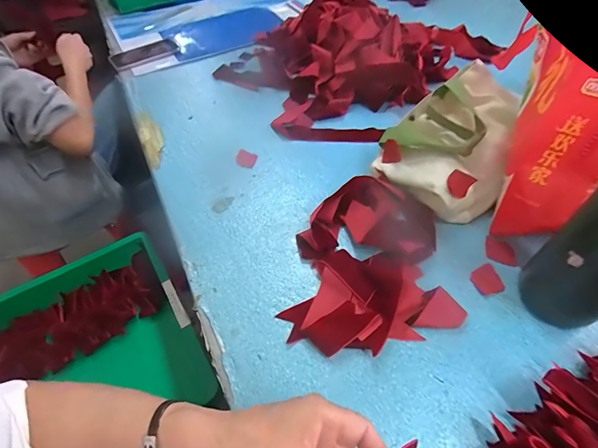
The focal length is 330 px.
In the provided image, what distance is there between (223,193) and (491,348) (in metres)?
0.400

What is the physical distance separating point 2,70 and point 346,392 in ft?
2.288

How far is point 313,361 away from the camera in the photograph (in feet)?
1.141

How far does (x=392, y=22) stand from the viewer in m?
0.631

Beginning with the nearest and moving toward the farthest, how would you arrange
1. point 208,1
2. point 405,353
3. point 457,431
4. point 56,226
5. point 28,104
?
1. point 457,431
2. point 405,353
3. point 28,104
4. point 56,226
5. point 208,1

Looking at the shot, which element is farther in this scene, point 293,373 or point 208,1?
point 208,1

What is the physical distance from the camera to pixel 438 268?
409mm

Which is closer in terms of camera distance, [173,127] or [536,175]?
[536,175]

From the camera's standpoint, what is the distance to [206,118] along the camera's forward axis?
2.111 ft

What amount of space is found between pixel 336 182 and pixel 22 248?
2.443 ft

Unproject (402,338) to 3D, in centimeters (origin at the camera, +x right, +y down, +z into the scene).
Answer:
(11.2, 12.4, 35.8)

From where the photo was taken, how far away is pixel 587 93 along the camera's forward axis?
310mm

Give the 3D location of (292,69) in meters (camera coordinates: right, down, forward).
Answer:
(-0.014, -0.333, 0.711)

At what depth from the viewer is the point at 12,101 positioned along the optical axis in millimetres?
538

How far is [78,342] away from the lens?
0.601 metres

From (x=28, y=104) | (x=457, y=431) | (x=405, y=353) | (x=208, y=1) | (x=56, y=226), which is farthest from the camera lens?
(x=208, y=1)

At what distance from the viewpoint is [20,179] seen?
0.653 metres

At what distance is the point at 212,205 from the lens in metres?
0.491

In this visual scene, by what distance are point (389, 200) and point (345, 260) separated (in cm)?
12.5

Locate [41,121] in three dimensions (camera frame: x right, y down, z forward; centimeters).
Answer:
(-44.8, -17.8, 57.4)

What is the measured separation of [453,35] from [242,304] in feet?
2.522

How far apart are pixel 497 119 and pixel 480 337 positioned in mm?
299

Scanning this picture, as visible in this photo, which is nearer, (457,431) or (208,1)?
(457,431)
